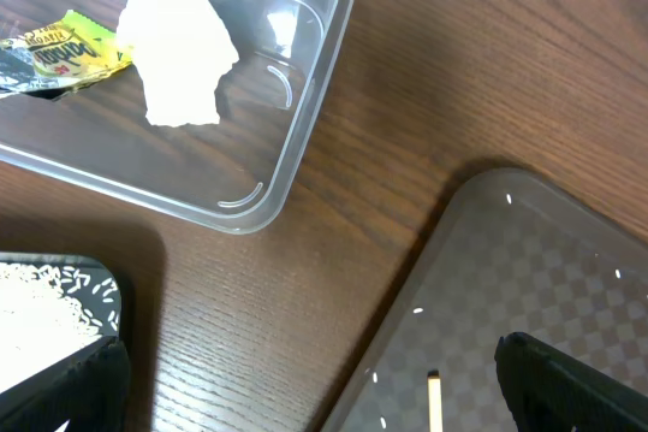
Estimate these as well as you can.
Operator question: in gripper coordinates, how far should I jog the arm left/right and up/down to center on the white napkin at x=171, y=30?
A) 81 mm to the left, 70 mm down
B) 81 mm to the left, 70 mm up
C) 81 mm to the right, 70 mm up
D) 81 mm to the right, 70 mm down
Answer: B
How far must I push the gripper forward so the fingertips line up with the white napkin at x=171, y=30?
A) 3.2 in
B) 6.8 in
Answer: B
